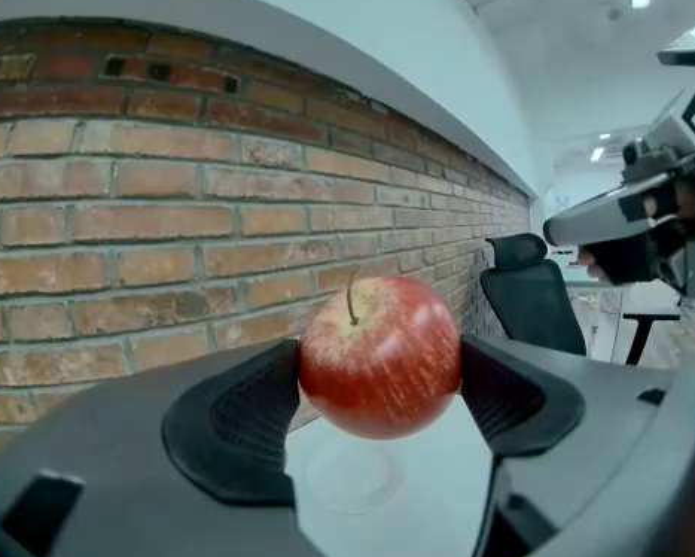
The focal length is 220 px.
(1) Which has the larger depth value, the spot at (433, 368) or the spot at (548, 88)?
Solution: the spot at (548, 88)
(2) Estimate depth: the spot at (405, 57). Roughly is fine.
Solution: 0.31 meters
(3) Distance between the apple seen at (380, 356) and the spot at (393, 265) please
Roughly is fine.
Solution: 0.47 meters
